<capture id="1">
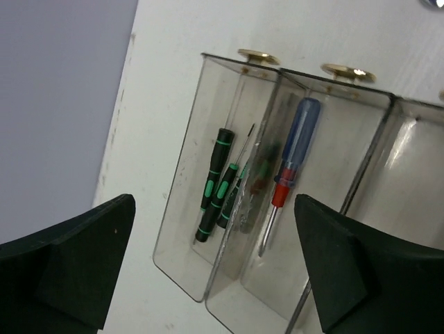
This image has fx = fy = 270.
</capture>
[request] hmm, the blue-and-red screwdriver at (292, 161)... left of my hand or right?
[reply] right
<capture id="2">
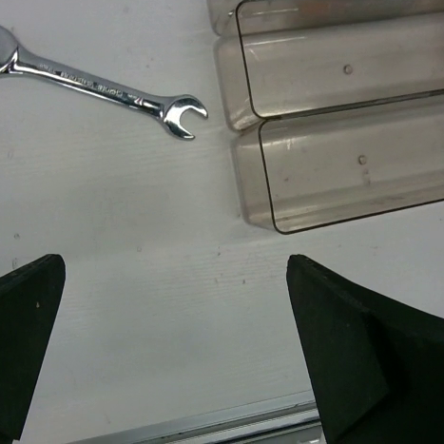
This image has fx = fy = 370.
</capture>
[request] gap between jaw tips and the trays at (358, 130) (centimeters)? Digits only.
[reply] 24.4
